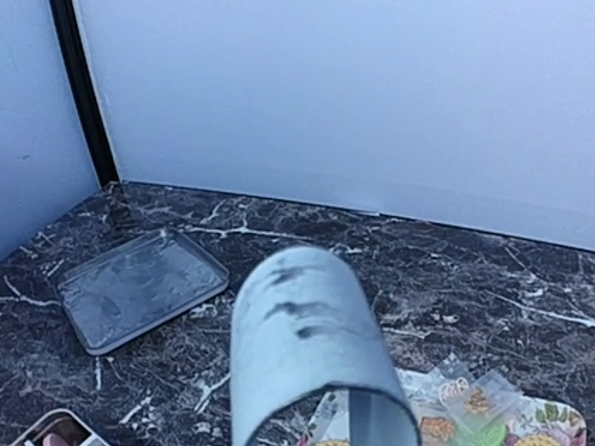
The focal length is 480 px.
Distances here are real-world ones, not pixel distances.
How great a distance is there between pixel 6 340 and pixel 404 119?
563 mm

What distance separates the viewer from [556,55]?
0.463 metres

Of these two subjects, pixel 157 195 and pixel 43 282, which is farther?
pixel 157 195

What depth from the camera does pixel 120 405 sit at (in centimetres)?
40.4

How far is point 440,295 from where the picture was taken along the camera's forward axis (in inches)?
19.15

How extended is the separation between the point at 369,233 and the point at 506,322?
22.0cm

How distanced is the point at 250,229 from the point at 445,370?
1.169ft

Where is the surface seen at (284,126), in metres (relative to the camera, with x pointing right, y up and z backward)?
(-0.018, 0.138, -0.681)

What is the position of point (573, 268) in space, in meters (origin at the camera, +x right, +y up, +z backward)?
(0.318, -0.048, -0.496)

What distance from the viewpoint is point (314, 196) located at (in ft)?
2.355

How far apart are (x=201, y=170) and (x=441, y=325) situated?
0.499m

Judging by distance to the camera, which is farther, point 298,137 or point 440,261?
point 298,137

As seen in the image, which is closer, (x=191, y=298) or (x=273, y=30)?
(x=191, y=298)

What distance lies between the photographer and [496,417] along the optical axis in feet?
1.062

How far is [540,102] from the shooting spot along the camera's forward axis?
0.498 metres

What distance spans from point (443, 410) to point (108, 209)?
625mm

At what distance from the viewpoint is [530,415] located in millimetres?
328

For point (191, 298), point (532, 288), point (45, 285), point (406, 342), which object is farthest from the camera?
point (45, 285)

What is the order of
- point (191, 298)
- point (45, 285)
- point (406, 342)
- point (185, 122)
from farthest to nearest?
1. point (185, 122)
2. point (45, 285)
3. point (191, 298)
4. point (406, 342)

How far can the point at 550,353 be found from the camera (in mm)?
394

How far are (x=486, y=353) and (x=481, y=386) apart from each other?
0.064 meters

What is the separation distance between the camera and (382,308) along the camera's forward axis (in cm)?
48.2

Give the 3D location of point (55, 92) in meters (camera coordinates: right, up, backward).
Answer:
(-0.433, 0.242, -0.781)
